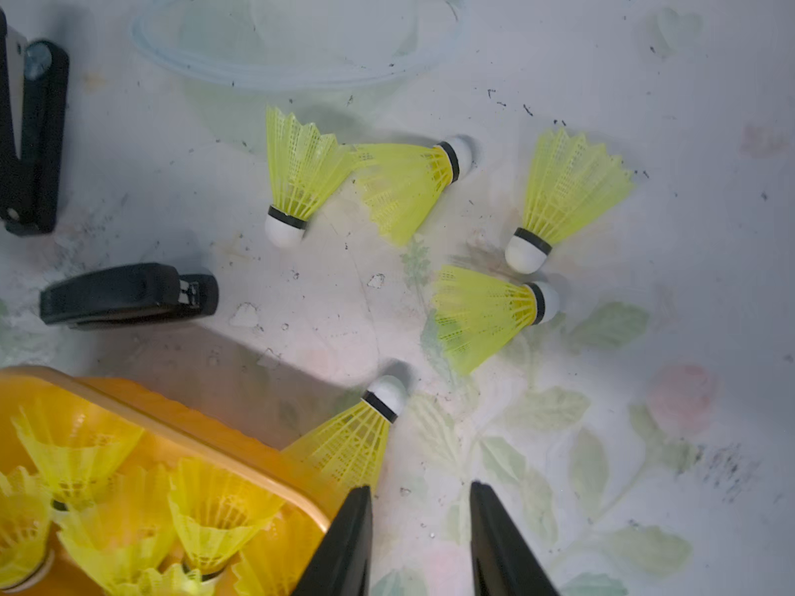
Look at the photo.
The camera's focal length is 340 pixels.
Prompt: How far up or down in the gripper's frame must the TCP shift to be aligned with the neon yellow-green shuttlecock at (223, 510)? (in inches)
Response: The TCP, moving up or down in the gripper's own frame to center on the neon yellow-green shuttlecock at (223, 510), needs to go 3.7 in down.

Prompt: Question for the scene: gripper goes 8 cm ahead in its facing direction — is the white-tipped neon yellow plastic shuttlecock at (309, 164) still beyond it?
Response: yes

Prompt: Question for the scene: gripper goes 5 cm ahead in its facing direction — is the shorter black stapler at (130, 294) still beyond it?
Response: yes

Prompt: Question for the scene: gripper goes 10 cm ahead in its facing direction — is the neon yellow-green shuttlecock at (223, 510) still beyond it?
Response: no

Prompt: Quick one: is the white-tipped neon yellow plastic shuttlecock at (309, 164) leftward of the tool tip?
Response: yes

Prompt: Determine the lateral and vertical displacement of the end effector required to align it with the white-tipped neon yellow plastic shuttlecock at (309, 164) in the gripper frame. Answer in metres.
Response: Move the gripper 0.070 m to the left and 0.066 m up.

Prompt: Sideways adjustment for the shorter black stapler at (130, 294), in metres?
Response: From here, 0.179 m to the left.

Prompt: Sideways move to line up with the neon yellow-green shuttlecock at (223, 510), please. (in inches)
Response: Looks like 4.2 in to the left.

